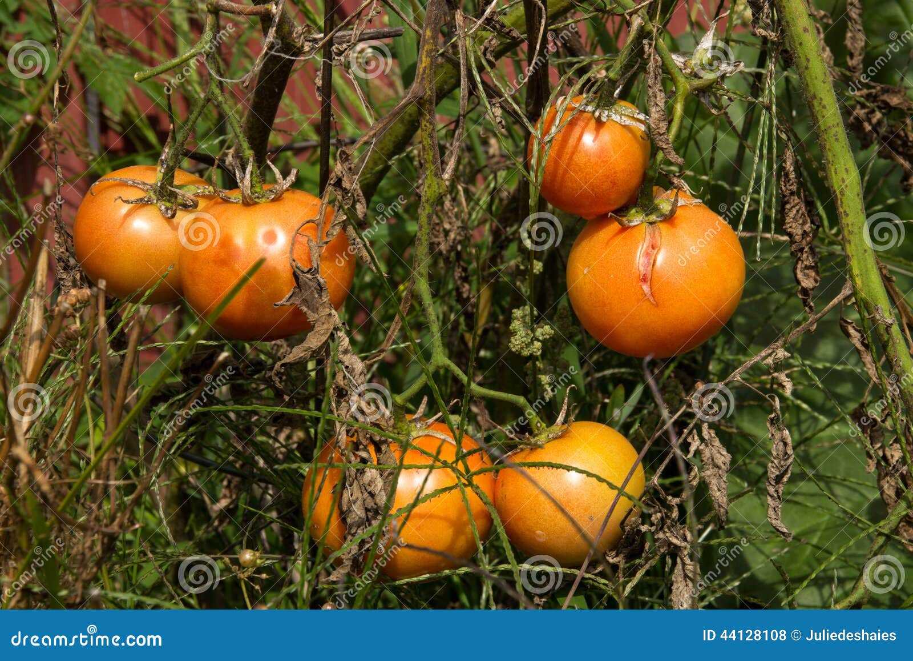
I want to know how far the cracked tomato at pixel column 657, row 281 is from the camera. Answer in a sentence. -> Along the camera's viewing axis, the cracked tomato at pixel column 657, row 281 is 49.4 centimetres out.
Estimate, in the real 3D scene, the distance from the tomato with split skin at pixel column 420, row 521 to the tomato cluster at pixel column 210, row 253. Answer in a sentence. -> Going straight from the tomato with split skin at pixel column 420, row 521 to the tomato cluster at pixel column 210, row 253 covers 13.2 centimetres.
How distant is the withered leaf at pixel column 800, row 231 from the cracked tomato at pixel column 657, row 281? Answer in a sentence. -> distance from the cracked tomato at pixel column 657, row 281 to the withered leaf at pixel column 800, row 231 is roughly 6.9 centimetres
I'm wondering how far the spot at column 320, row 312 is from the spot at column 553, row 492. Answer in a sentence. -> distance from the spot at column 553, row 492 to the spot at column 320, row 312 is roughly 11.6 centimetres
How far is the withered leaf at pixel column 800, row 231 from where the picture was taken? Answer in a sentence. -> From the lens, the withered leaf at pixel column 800, row 231 is about 51.8 centimetres away.
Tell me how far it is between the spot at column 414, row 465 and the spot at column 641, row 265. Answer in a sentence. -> The spot at column 641, row 265 lies at a distance from the spot at column 414, row 465 of about 11.7 centimetres.
